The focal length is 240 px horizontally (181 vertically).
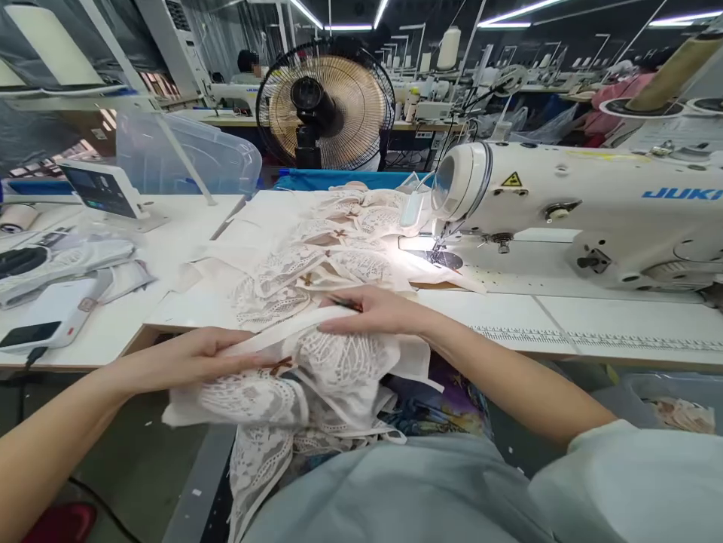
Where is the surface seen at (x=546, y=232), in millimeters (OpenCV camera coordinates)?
(350, -97, 479)

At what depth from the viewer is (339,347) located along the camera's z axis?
242 mm

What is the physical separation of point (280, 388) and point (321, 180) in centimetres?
83.7

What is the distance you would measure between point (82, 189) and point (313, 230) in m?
0.537

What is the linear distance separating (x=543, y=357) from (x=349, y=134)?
39.70 inches

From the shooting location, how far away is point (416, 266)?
43.6 centimetres

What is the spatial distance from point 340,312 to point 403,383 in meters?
0.381

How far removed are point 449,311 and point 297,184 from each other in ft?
2.479

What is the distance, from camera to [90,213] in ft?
1.761

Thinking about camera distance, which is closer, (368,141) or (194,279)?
(194,279)

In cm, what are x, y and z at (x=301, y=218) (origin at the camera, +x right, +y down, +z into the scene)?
(-13.9, -15.9, 53.4)

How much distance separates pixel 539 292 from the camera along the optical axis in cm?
41.8

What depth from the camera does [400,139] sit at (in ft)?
5.548

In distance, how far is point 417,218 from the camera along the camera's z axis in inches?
14.00

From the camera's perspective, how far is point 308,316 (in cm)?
25.1

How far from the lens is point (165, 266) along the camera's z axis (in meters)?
0.417

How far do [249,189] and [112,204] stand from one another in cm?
38.1

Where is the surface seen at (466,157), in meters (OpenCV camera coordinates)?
(0.111, -0.161, 0.263)

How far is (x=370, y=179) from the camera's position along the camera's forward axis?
33.07 inches
